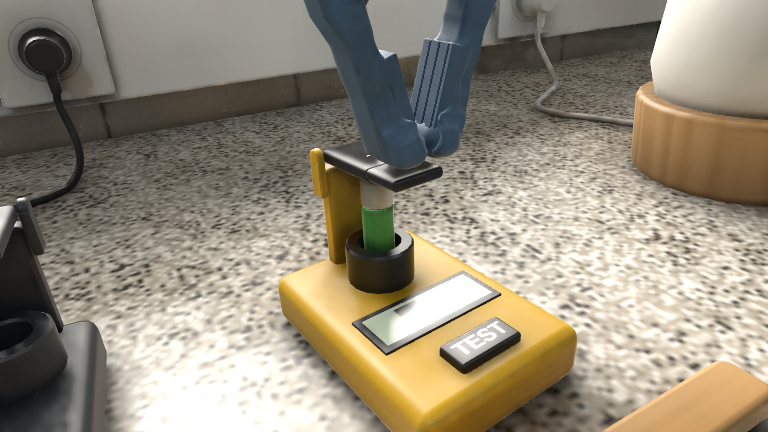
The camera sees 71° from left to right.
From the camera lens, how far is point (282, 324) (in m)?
0.26

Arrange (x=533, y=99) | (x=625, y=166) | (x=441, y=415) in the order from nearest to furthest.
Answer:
1. (x=441, y=415)
2. (x=625, y=166)
3. (x=533, y=99)

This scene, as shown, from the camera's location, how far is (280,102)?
24.28 inches

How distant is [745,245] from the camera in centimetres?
30.3

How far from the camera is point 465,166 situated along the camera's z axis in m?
0.43

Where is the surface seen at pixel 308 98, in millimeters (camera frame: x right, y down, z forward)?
(-88, -138, 631)

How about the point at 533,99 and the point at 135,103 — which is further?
the point at 533,99

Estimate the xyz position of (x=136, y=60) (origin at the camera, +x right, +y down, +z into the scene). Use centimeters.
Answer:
(-21.8, -13.7, 47.5)

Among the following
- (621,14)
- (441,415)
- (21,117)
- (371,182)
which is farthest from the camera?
(621,14)

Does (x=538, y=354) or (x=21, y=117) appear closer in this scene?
(x=538, y=354)

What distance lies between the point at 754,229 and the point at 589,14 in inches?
18.43

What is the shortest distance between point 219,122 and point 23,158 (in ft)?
0.59

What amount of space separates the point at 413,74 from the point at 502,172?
313mm

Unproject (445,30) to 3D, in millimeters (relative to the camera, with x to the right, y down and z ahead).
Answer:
(22, -66, 192)

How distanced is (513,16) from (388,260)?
501 millimetres

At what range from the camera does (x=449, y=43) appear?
0.18 meters

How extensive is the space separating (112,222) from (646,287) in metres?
0.33

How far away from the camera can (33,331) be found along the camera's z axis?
0.631ft

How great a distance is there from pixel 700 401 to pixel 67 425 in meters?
0.21

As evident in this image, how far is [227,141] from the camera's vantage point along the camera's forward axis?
0.51 m

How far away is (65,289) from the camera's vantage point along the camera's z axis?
29.3 cm

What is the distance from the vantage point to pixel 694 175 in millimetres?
354

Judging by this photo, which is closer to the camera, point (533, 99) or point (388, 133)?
point (388, 133)
